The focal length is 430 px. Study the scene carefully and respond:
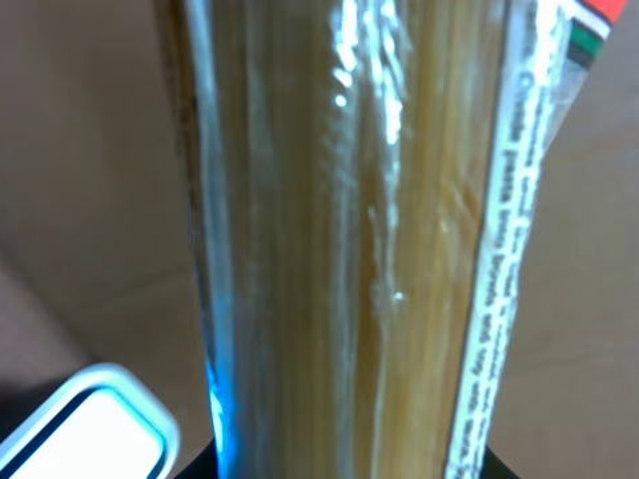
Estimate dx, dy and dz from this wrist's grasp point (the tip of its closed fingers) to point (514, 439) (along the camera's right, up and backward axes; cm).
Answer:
(12.9, -10.6, -19.6)

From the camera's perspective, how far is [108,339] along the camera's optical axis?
344 millimetres

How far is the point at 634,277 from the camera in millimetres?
219

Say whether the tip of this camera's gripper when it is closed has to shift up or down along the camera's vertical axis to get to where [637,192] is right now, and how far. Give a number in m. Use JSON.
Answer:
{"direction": "up", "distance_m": 0.058}

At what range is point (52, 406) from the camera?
0.227m

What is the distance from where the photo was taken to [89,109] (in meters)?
0.260

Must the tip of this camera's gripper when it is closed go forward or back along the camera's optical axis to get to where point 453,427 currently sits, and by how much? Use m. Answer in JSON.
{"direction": "back", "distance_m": 0.034}

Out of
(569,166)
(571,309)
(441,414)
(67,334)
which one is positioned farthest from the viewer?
(67,334)

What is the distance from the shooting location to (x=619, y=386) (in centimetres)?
25.0

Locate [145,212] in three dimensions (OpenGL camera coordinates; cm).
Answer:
(-10.9, 1.7, -28.3)

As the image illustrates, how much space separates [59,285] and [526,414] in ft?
1.125

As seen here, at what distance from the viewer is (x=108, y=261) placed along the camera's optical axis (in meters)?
0.310

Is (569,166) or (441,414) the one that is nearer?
(441,414)

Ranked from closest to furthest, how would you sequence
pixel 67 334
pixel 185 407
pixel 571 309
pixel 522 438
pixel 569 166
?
pixel 569 166 < pixel 571 309 < pixel 522 438 < pixel 67 334 < pixel 185 407

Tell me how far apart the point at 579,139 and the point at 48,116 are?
296 mm

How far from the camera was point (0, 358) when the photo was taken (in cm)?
28.9

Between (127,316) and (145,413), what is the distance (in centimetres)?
9.0

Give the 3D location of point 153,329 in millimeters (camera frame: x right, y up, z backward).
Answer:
(-121, -66, -328)

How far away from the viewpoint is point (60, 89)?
0.260 meters

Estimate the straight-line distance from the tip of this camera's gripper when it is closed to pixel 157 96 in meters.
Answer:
0.212

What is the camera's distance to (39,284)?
326 mm

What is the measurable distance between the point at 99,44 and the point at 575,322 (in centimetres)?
30.8

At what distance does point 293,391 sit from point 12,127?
11.92 inches

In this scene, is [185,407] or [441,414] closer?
[441,414]

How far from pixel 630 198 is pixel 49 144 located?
332mm

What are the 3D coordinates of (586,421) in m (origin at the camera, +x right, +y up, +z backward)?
(0.175, -0.119, -0.268)
